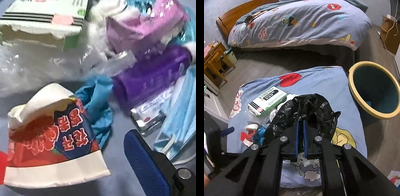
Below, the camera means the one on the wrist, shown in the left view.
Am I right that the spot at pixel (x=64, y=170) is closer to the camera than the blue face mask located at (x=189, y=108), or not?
yes

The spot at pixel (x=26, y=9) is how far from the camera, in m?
It's about 0.150 meters away.

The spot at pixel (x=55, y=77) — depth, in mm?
Approximately 158 millimeters.

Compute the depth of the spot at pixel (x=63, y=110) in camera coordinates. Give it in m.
That's 0.141 meters.

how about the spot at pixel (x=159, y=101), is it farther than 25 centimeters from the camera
no

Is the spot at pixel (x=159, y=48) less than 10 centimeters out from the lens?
no

